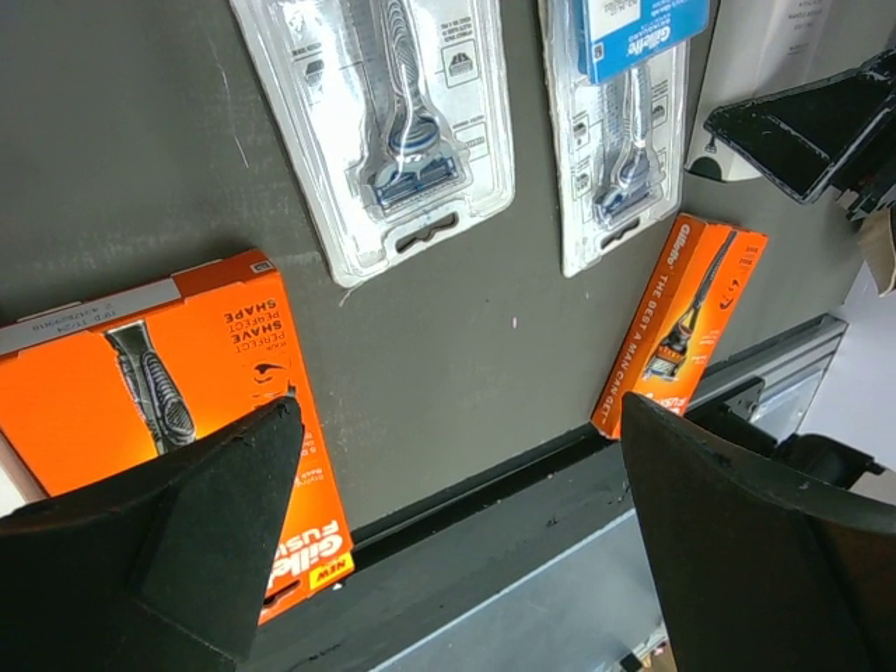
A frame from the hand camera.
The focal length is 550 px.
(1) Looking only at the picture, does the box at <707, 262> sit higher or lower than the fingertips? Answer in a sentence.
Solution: The box at <707, 262> is higher in the picture.
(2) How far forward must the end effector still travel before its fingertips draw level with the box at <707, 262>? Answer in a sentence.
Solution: Only counting the approach direction, the box at <707, 262> is forward of the fingertip plane by 212mm.
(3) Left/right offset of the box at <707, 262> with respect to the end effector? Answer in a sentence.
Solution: Compared with the fingertips, the box at <707, 262> sits off to the side by 178mm to the right.
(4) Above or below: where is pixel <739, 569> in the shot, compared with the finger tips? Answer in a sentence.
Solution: In the shot, pixel <739, 569> is below the finger tips.
